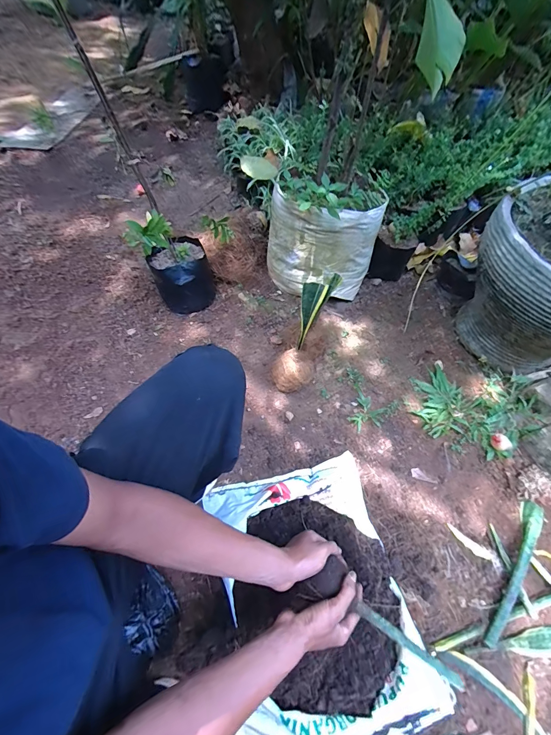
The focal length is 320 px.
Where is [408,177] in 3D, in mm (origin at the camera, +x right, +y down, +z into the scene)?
(406, -579, 990)

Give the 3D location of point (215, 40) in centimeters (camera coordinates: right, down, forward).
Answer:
(-31.4, -170.8, 169.4)

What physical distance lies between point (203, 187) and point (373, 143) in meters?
0.628

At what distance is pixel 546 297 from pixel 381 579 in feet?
2.034

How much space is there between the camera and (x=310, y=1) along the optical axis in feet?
5.356

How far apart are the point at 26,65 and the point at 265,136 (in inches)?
50.95

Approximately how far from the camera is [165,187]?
4.064 feet

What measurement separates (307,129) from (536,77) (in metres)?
1.313

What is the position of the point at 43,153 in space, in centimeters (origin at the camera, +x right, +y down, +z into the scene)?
(-86.0, -79.3, 120.2)

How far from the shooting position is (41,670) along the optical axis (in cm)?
26.7

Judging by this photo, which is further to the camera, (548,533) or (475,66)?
(475,66)

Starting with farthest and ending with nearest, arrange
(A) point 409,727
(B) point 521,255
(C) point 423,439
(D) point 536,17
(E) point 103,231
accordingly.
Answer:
(D) point 536,17 > (E) point 103,231 > (C) point 423,439 > (B) point 521,255 > (A) point 409,727

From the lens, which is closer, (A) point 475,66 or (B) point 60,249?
(B) point 60,249

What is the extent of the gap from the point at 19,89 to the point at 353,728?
2324mm

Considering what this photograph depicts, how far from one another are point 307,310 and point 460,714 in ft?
2.554

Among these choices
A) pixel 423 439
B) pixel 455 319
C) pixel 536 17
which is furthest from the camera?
pixel 536 17

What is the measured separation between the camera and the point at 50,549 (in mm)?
298

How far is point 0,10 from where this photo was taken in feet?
4.413

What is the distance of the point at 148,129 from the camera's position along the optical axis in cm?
140.8

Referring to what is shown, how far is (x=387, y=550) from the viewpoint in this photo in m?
0.649

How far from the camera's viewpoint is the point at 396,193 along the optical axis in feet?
3.227

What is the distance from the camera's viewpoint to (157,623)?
1.707 ft

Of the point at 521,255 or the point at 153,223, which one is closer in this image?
the point at 153,223
